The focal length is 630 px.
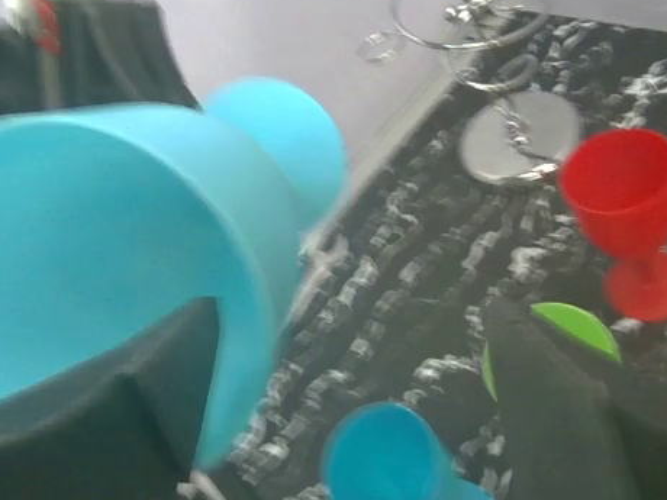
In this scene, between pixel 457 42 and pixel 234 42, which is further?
pixel 457 42

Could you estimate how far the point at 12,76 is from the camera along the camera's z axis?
0.264m

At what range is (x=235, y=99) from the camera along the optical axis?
0.278 m

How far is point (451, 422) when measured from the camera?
590mm

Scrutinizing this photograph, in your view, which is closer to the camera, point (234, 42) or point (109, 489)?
point (109, 489)

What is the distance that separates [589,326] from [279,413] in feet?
1.268

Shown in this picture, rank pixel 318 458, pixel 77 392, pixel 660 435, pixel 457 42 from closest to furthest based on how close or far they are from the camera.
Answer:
1. pixel 660 435
2. pixel 77 392
3. pixel 318 458
4. pixel 457 42

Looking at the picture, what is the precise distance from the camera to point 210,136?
0.509 ft

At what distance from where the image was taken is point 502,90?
2.619ft

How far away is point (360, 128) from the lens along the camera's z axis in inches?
36.32

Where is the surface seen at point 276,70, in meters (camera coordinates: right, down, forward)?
(-0.072, -0.229, 0.798)

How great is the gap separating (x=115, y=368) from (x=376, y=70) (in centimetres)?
84.9

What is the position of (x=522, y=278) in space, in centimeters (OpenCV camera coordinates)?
(19.4, 2.9, 63.7)

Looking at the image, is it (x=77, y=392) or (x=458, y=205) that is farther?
(x=458, y=205)

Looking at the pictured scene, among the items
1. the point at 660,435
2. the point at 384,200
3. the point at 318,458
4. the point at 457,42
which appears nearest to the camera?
the point at 660,435

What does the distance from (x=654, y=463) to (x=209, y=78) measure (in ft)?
2.430

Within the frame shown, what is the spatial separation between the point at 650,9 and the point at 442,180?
32.0 centimetres

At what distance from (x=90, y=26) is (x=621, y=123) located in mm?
603

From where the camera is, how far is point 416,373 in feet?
2.088

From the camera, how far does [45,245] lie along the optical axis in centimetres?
16.4

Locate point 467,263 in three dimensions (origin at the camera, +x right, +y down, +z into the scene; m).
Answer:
(0.146, 0.014, 0.681)

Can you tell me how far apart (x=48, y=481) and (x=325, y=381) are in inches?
24.31

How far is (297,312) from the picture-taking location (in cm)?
76.1
